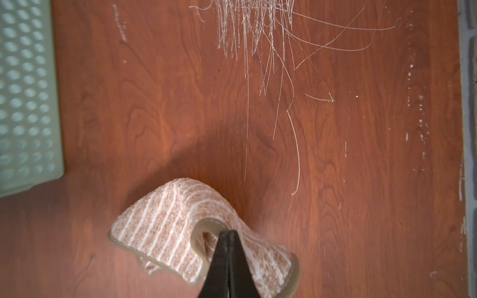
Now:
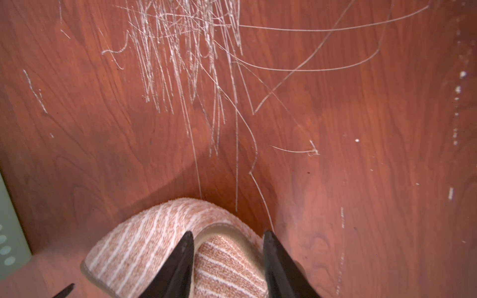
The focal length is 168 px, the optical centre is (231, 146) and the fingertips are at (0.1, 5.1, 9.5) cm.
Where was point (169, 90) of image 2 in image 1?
[237, 43]
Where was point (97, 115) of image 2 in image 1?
[173, 51]
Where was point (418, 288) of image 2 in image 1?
[389, 203]
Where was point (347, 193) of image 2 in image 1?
[349, 132]
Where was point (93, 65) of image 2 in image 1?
[179, 14]
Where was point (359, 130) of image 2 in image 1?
[358, 90]
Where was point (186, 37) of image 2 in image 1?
[256, 11]
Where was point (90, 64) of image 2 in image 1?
[177, 12]
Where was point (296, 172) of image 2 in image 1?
[318, 113]
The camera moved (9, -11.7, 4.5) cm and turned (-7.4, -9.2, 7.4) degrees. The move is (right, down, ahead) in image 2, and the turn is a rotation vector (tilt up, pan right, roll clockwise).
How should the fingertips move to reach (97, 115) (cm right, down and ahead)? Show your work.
Match in image 1: (173, 51)
Lens distortion: small
Without the rotation = (173, 51) rotated by (7.4, 9.2, -7.4) degrees = (185, 33)
Parallax in x = 185 - 97 = 88 px
Pixels from centre = 185 - 231 = -46 px
Depth = (focal length × move right - pixels from centre × move ahead) / parallax = (168 × 9 - (-46) × 4.5) / 88 = (1512 - (-207)) / 88 = 1719 / 88 = 19.5 cm
Right of the camera ≈ -15.6 cm
Down from the camera ≈ -3.4 cm
From the fingertips = (right, down, depth) - fingertips = (-15.6, -3.4, 19.5) - (0.1, 5.1, 9.5) = (-15.7, -8.5, 10.0) cm
Would the fingertips close on that exact spot? no
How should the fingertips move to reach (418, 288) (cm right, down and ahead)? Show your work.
Match in image 1: (389, 203)
Lens distortion: small
Without the rotation = (389, 203) rotated by (7.4, 9.2, -7.4) degrees = (449, 163)
Parallax in y = 163 - 288 = -125 px
Pixels from centre = 163 - 146 = 17 px
Depth = (focal length × move down - pixels from centre × move ahead) / parallax = (168 × (-11.7) - 17 × 4.5) / (-125) = (-1965.6 - 76.5) / (-125) = -2042.1 / (-125) = 16.3 cm
Right of the camera ≈ 18.3 cm
Down from the camera ≈ 12.9 cm
From the fingertips = (right, down, depth) - fingertips = (18.3, 12.9, 16.3) - (0.1, 5.1, 9.5) = (18.2, 7.8, 6.8) cm
Would the fingertips close on that exact spot? no
